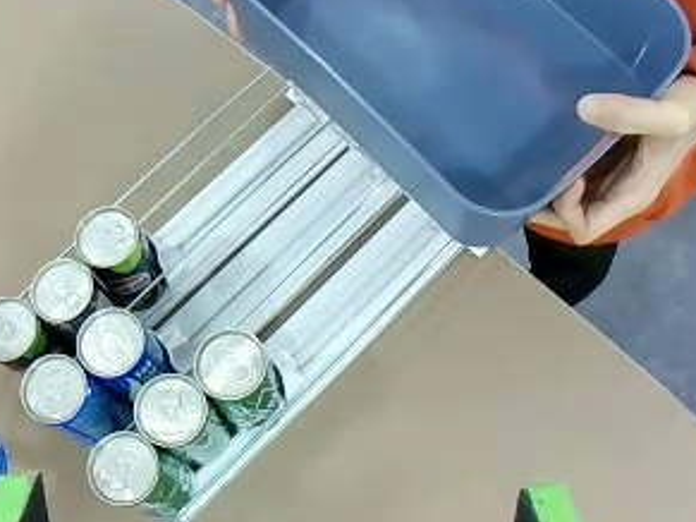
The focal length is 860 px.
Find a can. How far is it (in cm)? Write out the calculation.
Pixel: (180, 420)
Opposite edges: (155, 444), (205, 395)
Size in pixels = √((205 - 155)² + (444 - 395)²) = 70 px
Physical size ≈ 4.9 cm
Depth = focal length · physical size / size in pixels = 860 · 4.9 / 70 = 60.2 cm
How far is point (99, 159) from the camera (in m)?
0.834
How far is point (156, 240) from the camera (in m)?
0.786
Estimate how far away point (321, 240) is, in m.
0.766
